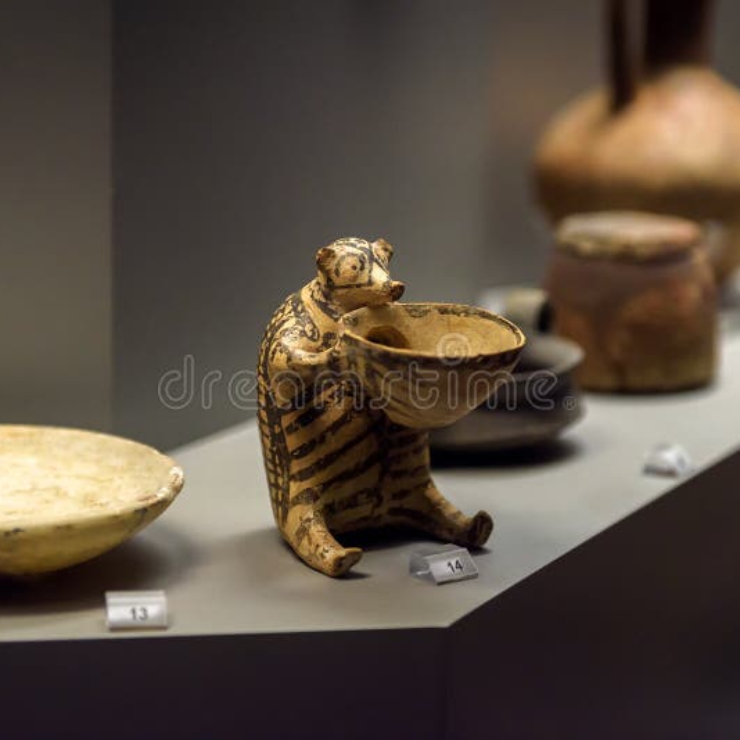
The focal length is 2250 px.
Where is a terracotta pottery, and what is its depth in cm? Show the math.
Position in the image: (369, 405)
Edges: (338, 574), (391, 247)
Apparent span = √((391 − 338)² + (574 − 247)²) = 331 px
Actual span ≈ 10.9 cm
Depth = focal length × actual span / apparent span = 2250 × 10.9 / 331 = 74.1 cm
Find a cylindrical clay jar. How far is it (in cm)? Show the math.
Position in the image: (635, 300)
Edges: (586, 214), (683, 387)
Apparent span = √((683 − 586)² + (387 − 214)²) = 198 px
Actual span ≈ 8.7 cm
Depth = focal length × actual span / apparent span = 2250 × 8.7 / 198 = 98.9 cm
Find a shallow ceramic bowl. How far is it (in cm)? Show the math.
Position in the image: (428, 358)
Edges: (342, 356), (517, 359)
Apparent span = √((517 − 342)² + (359 − 356)²) = 175 px
Actual span ≈ 5.5 cm
Depth = focal length × actual span / apparent span = 2250 × 5.5 / 175 = 70.7 cm
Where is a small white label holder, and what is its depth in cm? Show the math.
Position in the image: (444, 566)
Edges: (410, 566), (476, 566)
Apparent span = 476 − 410 = 66 px
Actual span ≈ 2.1 cm
Depth = focal length × actual span / apparent span = 2250 × 2.1 / 66 = 71.6 cm
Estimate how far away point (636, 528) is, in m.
0.83
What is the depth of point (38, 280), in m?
0.81
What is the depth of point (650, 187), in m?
1.09
